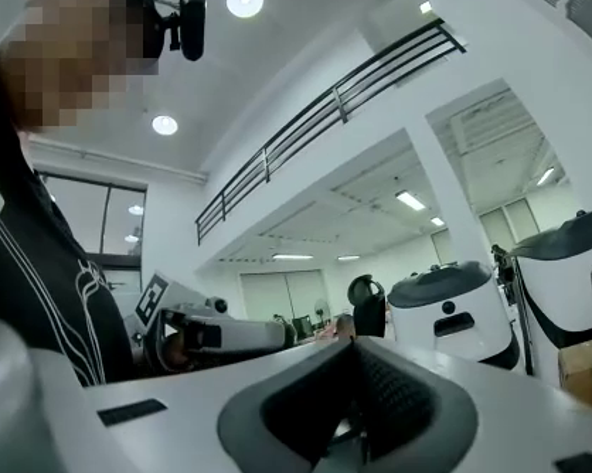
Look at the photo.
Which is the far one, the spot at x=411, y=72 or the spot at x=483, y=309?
The spot at x=411, y=72.

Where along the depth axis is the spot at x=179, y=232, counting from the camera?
Approximately 5.04 m.

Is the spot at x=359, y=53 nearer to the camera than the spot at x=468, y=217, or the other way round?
The spot at x=468, y=217.

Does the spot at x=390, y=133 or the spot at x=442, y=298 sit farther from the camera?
The spot at x=390, y=133.

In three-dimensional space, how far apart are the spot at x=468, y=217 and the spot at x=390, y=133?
Approximately 1.08 m.

